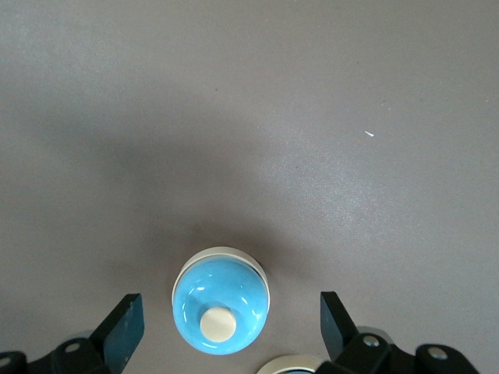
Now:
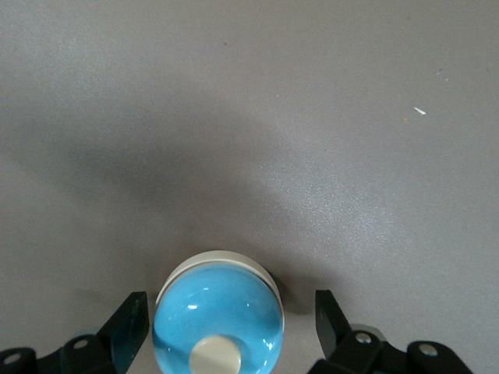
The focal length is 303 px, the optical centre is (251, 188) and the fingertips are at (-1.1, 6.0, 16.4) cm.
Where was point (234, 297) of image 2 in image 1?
[231, 281]
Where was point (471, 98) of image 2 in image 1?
[409, 122]
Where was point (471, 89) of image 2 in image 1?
[408, 115]
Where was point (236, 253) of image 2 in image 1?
[233, 248]
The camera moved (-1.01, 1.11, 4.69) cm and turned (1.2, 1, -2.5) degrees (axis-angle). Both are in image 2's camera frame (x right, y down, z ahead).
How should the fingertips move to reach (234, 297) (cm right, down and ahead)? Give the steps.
In image 1: (231, 281)
Lens distortion: small
Corrected for the turn = (231, 281) rotated by (-1.2, -1, 2.5) degrees = (221, 287)
Shift in x = 221 − 234 = -13 px
Pixels from centre = 221 − 251 = -30 px
Depth = (focal length × move right − pixels from centre × move ahead) / shift = (303 × (-1.01) − (-30) × 4.69) / (-13) = (-306.03 − (-140.7)) / (-13) = -165.33 / (-13) = 12.7 cm
Right of the camera = (x − centre x) × depth / focal length = (234 − 251) × 12.7 / 303 = -0.7 cm
Down from the camera = (y − centre y) × depth / focal length = (297 − 188) × 12.7 / 303 = 4.6 cm
Offset = (right, down, depth) − fingertips = (-0.7, 4.6, 12.7) − (-1.1, 6.0, 16.4) = (0.4, -1.4, -3.7) cm
Between the fingers? maybe
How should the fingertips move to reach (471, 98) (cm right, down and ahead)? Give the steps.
In image 1: (409, 122)
Lens distortion: small
Corrected for the turn = (409, 122) rotated by (-1.2, -1, 2.5) degrees = (404, 136)
Shift in x = 404 − 471 = -67 px
Pixels from centre = 404 − 251 = 153 px
Depth = (focal length × move right − pixels from centre × move ahead) / shift = (303 × (-1.01) − 153 × 4.69) / (-67) = (-306.03 − 717.57) / (-67) = -1023.6 / (-67) = 15.3 cm
Right of the camera ≈ 11.3 cm
Down from the camera ≈ -4.6 cm
Offset = (right, down, depth) − fingertips = (11.3, -4.6, 15.3) − (-1.1, 6.0, 16.4) = (12.4, -10.6, -1.1) cm
Between the fingers? no
